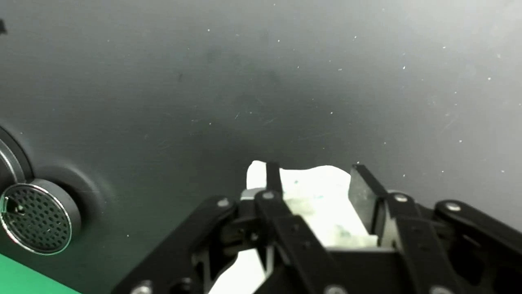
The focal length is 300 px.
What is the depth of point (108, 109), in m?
0.32
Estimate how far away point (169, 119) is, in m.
0.31
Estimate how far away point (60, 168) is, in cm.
35.1
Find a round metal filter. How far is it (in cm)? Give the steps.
Location: (40, 219)
Endpoints: (5, 190), (70, 240)
Apparent size = √((70 - 5)² + (240 - 190)²) = 82 px
Actual size ≈ 8.8 cm
Depth = focal length × actual size / apparent size = 300 × 8.8 / 82 = 32.2 cm
